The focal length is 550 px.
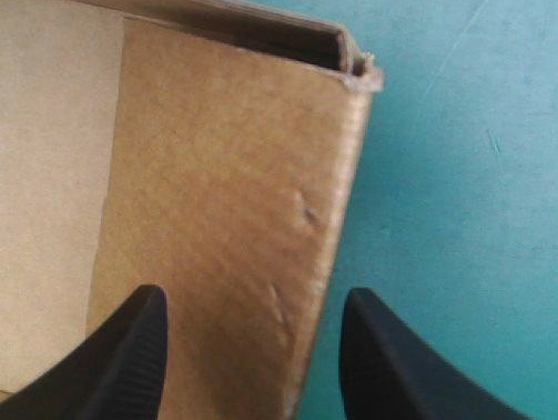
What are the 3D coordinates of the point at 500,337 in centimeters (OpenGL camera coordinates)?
(8.0, -4.6, -20.8)

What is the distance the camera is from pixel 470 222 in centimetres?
20.0

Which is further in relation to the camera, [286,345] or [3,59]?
[3,59]

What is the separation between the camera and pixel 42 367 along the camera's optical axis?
0.245 metres

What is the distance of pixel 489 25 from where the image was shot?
18.3 cm

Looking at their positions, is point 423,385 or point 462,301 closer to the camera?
point 423,385

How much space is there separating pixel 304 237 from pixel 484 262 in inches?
4.79

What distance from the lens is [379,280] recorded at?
0.693 feet

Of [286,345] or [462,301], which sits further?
[462,301]

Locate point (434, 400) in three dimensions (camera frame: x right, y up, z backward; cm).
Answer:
(2.2, -2.6, -8.0)

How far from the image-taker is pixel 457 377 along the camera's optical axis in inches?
3.46

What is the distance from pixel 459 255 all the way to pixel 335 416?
0.274 feet

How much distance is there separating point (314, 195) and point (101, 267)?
146 millimetres

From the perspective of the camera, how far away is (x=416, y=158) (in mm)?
198

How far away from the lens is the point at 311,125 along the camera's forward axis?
0.100m

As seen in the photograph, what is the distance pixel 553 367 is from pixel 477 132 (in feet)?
0.291

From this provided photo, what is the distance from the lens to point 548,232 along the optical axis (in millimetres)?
195

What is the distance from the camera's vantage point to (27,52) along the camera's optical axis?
21.2 centimetres

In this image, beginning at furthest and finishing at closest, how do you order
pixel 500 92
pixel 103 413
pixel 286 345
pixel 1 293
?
pixel 1 293 → pixel 500 92 → pixel 286 345 → pixel 103 413

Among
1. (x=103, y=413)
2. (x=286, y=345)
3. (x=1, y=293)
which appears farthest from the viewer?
(x=1, y=293)

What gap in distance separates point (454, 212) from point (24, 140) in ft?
0.560

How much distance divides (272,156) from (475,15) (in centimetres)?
11.1

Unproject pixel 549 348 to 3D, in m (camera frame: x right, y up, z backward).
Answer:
(0.096, -0.049, -0.205)
